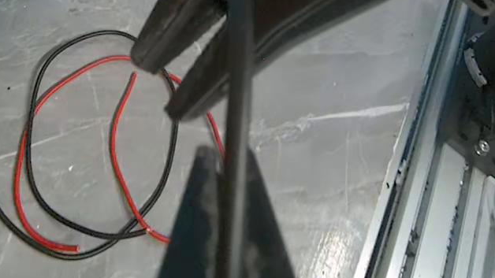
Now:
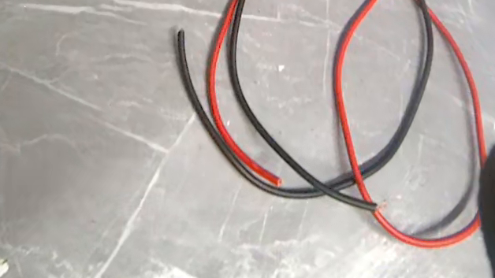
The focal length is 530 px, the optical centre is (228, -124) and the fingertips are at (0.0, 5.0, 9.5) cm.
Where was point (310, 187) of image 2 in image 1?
[106, 241]
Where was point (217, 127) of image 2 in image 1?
[30, 234]
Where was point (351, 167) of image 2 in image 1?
[133, 213]
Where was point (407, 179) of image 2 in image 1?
[176, 200]
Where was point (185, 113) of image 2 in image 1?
[3, 235]
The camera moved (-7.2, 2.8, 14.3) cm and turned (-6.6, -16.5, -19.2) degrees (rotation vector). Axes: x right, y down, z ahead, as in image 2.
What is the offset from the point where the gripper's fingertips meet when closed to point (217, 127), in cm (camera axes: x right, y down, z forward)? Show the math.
Match in image 1: (30, 234)
Lens distortion: small, but non-square pixels can throw off triangulation
Depth by eye ≈ 23.3 cm
Right of the camera ≈ -0.5 cm
Down from the camera ≈ 10.4 cm
From the fingertips = (right, down, depth) - fingertips = (-0.5, 10.4, 23.3) - (0.0, 5.0, 9.5) = (-0.5, 5.4, 13.8) cm
Between the fingers? no
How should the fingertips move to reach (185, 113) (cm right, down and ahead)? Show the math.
Match in image 1: (3, 235)
Lens distortion: small, but non-square pixels can throw off triangulation
Depth by eye ≈ 23.3 cm
Right of the camera ≈ -1.9 cm
Down from the camera ≈ 9.7 cm
From the fingertips = (right, down, depth) - fingertips = (-1.9, 9.7, 23.3) - (0.0, 5.0, 9.5) = (-1.9, 4.7, 13.8) cm
Between the fingers? no
